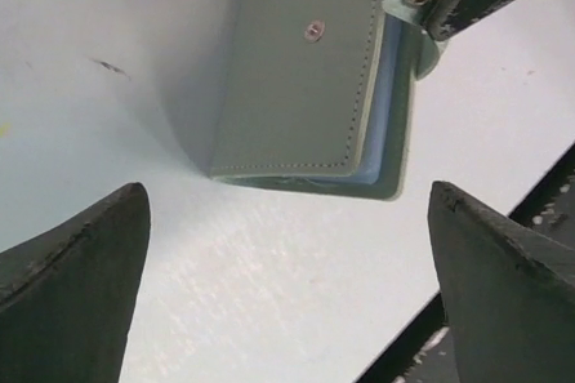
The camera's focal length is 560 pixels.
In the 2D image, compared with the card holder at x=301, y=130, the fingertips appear lower.
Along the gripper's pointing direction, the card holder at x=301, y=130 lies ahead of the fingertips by 35 millimetres.
